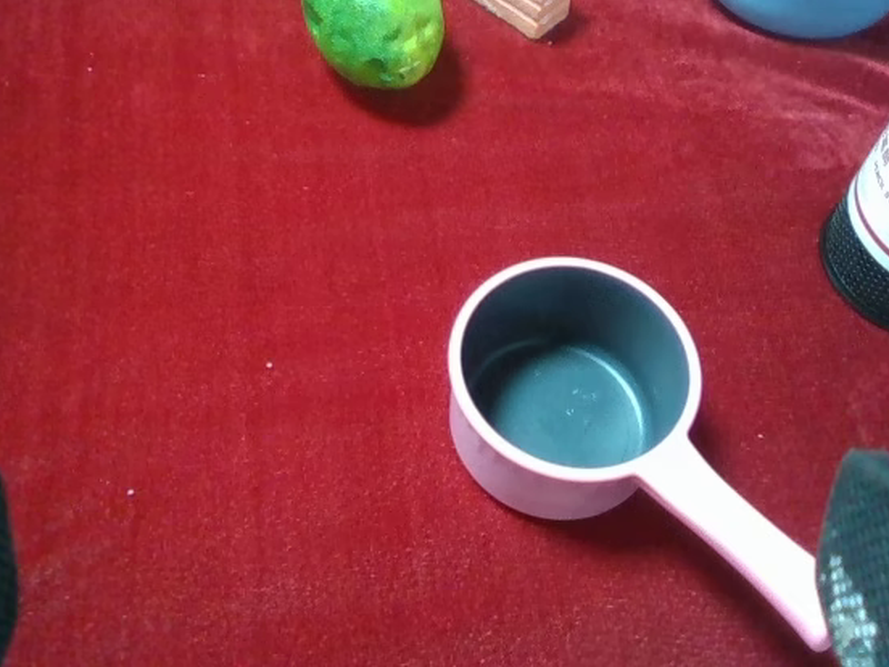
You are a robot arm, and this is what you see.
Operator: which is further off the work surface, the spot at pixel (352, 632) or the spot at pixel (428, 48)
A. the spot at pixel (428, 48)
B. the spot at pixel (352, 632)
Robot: A
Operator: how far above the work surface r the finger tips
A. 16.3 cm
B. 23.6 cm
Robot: B
